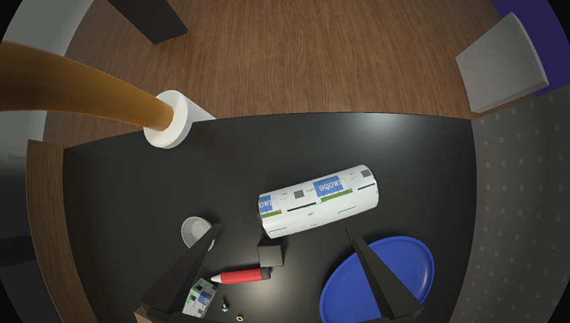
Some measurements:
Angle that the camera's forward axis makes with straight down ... 5 degrees
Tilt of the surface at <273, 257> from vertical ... 90 degrees
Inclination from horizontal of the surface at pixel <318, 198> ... 17 degrees
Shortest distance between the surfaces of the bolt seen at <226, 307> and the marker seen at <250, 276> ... 34 millimetres
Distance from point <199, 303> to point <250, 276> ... 91 millimetres
